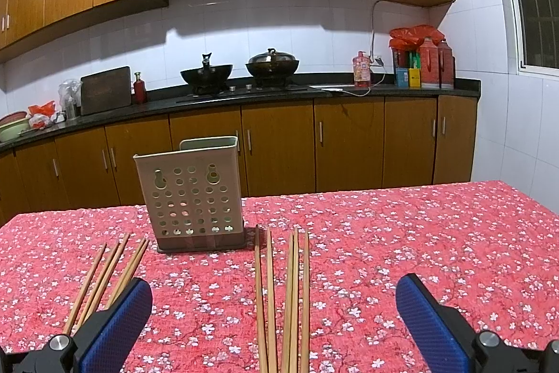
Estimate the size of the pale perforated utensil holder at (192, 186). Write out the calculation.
Actual size ≈ 15.8 cm
Edges: (185, 140), (193, 250)
Size in the image = √((193 − 185)² + (250 − 140)²) = 110 px
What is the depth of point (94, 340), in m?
0.068
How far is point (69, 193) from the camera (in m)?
1.497
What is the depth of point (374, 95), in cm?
151.5
